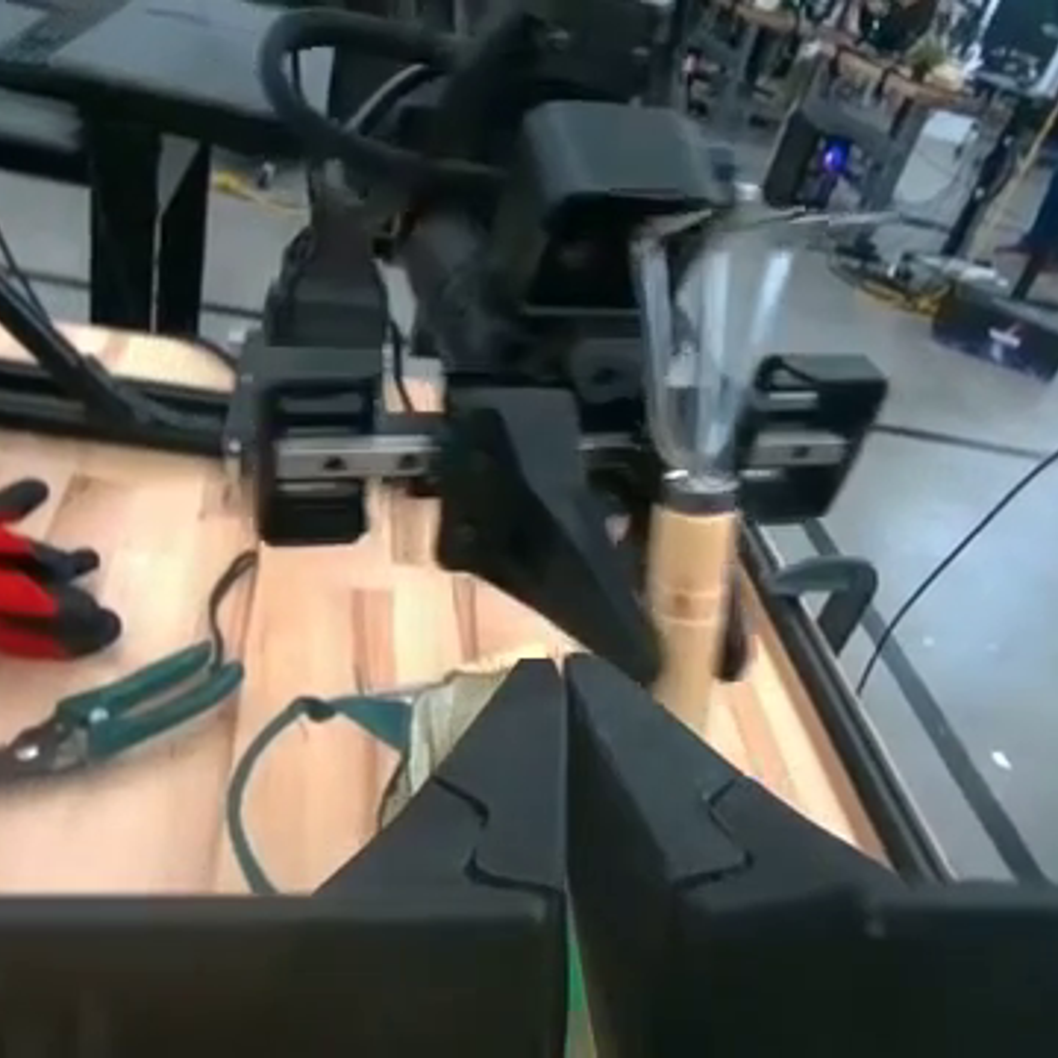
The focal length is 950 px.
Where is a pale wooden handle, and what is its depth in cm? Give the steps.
Pixel: (695, 539)
Opposite edges: (649, 613), (722, 622)
Size in pixels = √((722 − 649)² + (622 − 613)²) = 74 px
Real size ≈ 1.7 cm
Distance from the camera = focal length × real size / size in pixels = 950 × 1.7 / 74 = 21.8 cm
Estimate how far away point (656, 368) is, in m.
0.216
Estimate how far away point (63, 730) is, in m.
0.489
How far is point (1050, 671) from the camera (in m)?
2.314
